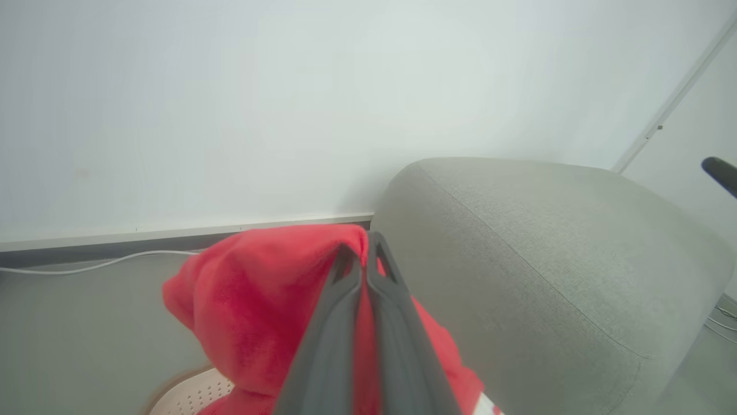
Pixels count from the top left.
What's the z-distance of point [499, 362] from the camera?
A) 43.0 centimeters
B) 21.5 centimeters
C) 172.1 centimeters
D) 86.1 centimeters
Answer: A)
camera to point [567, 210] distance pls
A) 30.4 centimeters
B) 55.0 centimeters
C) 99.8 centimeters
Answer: B)
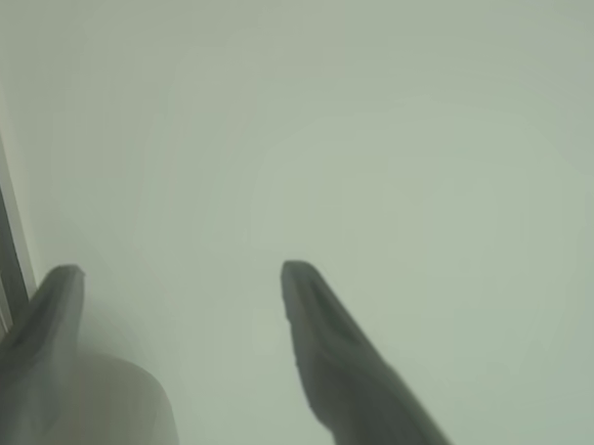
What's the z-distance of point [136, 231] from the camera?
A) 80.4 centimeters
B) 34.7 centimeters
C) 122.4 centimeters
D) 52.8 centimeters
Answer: A)
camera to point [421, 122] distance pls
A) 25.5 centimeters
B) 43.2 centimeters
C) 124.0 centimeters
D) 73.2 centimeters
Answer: D)
